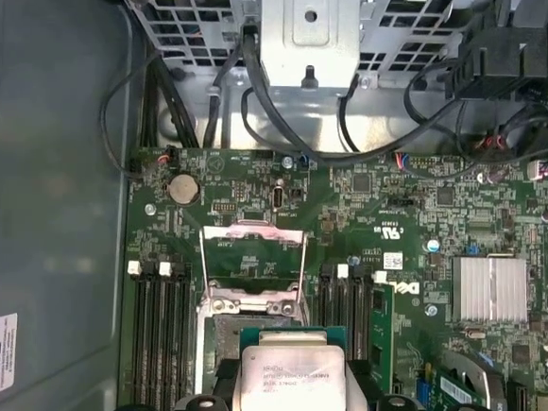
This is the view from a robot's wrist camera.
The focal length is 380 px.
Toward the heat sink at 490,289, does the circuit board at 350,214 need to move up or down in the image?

down

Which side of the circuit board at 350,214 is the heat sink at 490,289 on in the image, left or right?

right

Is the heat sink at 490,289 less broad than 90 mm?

Yes

